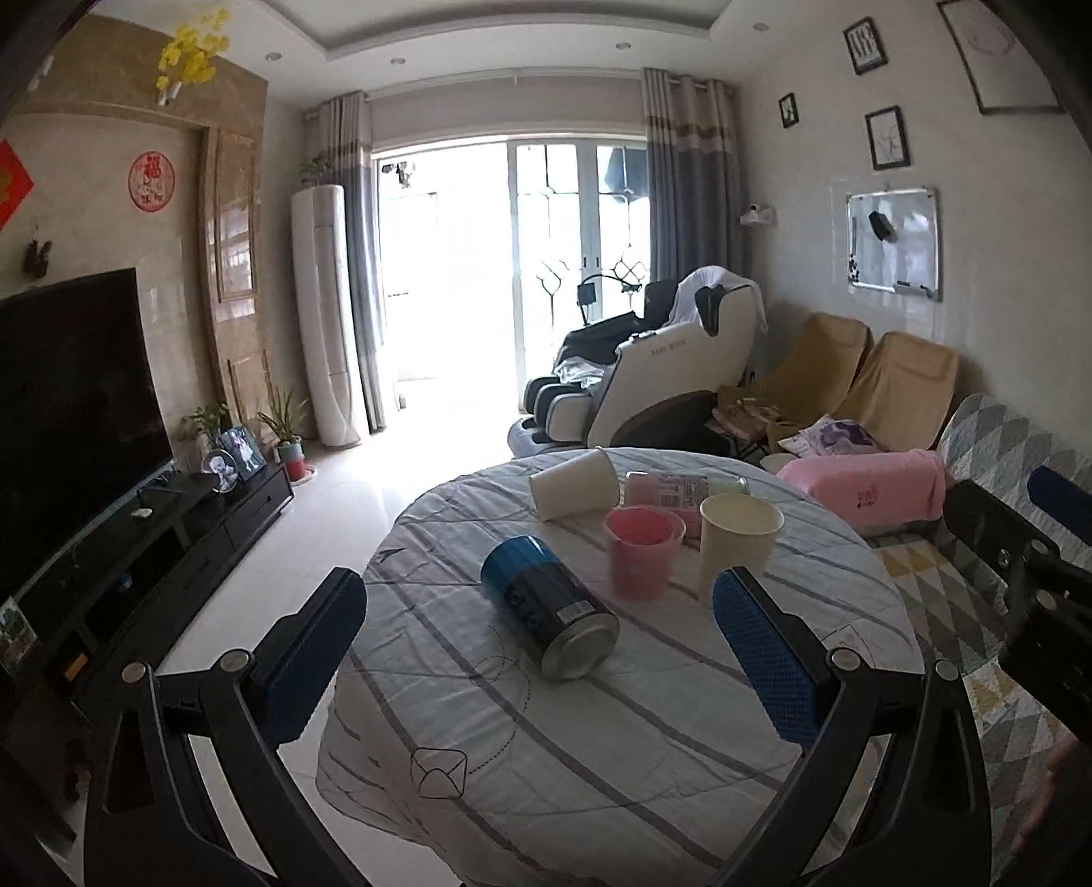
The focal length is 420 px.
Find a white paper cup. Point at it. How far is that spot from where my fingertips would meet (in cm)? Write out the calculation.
Where the fingertips would meet: at (535, 558), depth ~ 13.1 cm
White paper cup: at (575, 483), depth ~ 45.1 cm
Ahead = object depth - fingertip depth = 45.1 - 13.1 = 32.0 cm
Right of the fingertips ~ 4.3 cm
Down from the fingertips ~ 0.2 cm
Total distance = sqrt(ahead**2 + right**2 + down**2) = sqrt(32.0**2 + 4.3**2 + 0.2**2) = 32.3 cm
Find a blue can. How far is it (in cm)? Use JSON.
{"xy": [550, 608], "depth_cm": 26.6}
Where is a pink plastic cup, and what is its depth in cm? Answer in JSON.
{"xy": [642, 551], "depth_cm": 31.4}
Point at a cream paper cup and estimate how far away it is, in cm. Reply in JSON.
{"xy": [739, 543], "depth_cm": 28.4}
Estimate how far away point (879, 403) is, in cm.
121.0
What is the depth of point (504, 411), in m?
2.976
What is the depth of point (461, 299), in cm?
307.1
